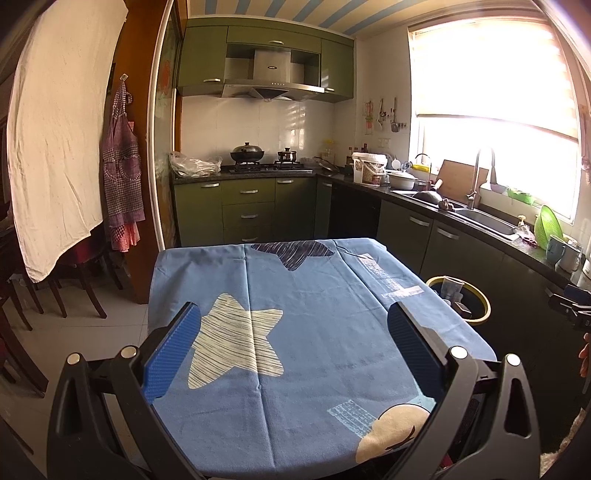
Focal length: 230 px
how far behind pixel (463, 178), depth-wise, is pixel (328, 66)?
A: 0.32 meters
B: 0.17 meters
C: 0.62 meters
C
how far behind pixel (171, 348), depth-wise, is pixel (245, 221)?
A: 2.78 meters
B: 1.88 meters
C: 6.08 meters
D: 4.11 meters
B
how far behind pixel (353, 421), depth-wise, is pixel (231, 94)?
A: 0.76 meters
B: 7.35 meters
C: 1.62 meters
D: 3.45 meters
C
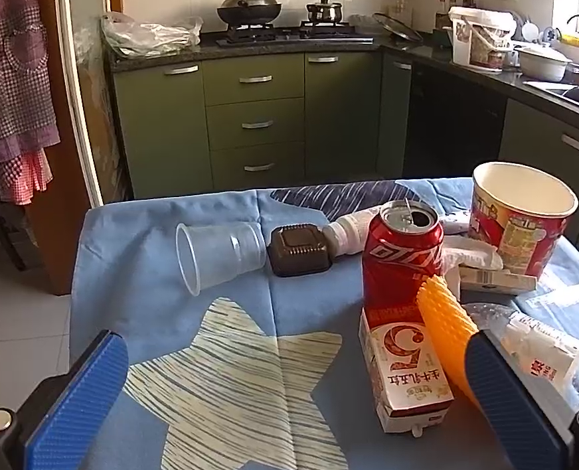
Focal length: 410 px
how far behind pixel (455, 465), depth-wise, is pixel (422, 352)?
0.06 meters
how far behind pixel (246, 467), depth-wise, is pixel (546, 51)?
A: 0.89 meters
B: 4.81 meters
C: 1.57 meters
D: 2.75 meters
A
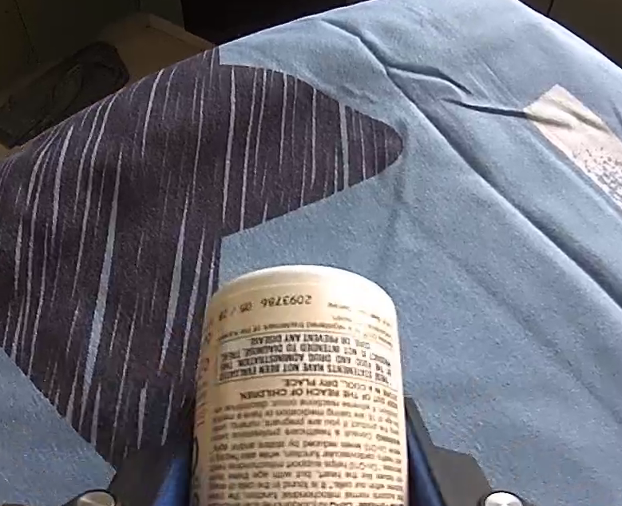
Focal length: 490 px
how far behind pixel (89, 291), depth-wise, is pixel (326, 151)?
A: 0.02 meters
B: 0.13 meters
C: 0.07 meters
D: 0.03 meters
D
how far behind pixel (259, 408), depth-wise, is pixel (267, 220)?
A: 0.13 meters
B: 0.07 meters
B
